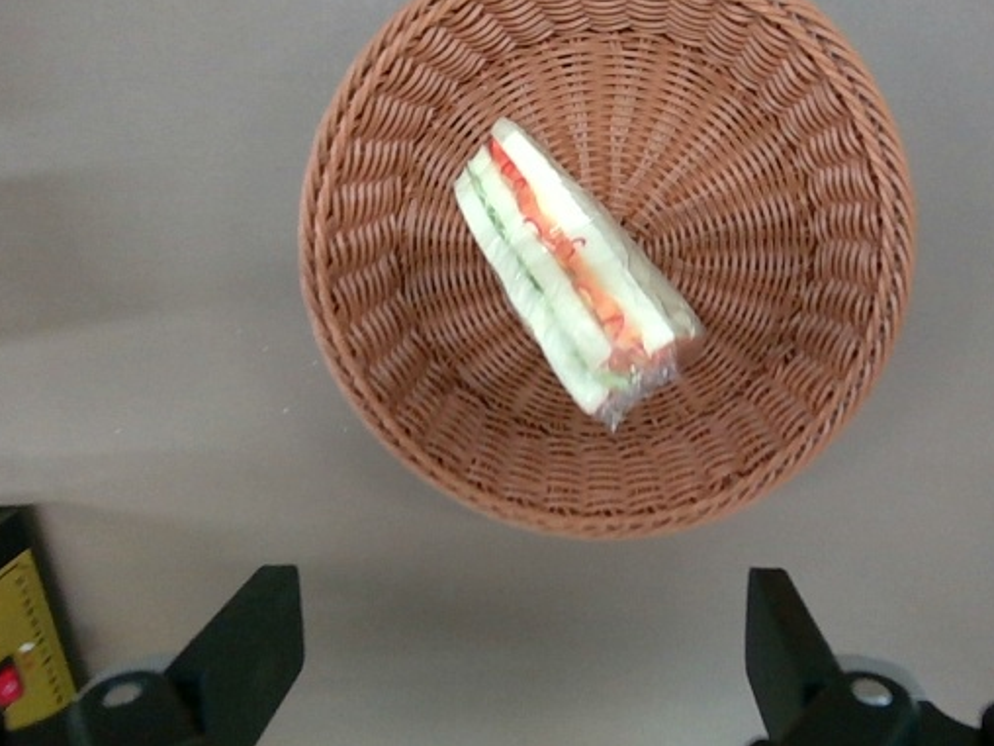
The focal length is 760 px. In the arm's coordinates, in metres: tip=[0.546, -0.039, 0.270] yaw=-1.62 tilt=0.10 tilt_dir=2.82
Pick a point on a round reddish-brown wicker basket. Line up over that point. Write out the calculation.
Round reddish-brown wicker basket: at (818, 132)
Going straight down, the gripper lands at: (563, 369)
Offset right in the image ≈ 0.121 m
Offset up in the image ≈ 0.091 m
Image right, in the arm's axes = (cos(yaw), sin(yaw)) = (cos(-1.62), sin(-1.62)) = (-0.049, -0.999)
Image up, in the arm's axes = (-sin(yaw), cos(yaw)) = (0.999, -0.049)
Move = offset right · image right + offset up · image up = 0.121 · (-0.049, -0.999) + 0.091 · (0.999, -0.049) = (0.085, -0.125) m
New position = tip + move = (0.546, -0.039) + (0.085, -0.125) = (0.631, -0.164) m
Length of the move = √(0.085² + (-0.125)²) = 0.151 m
Lined up before the move (within 0.02 m)? 0.151 ≥ 0.02, so no
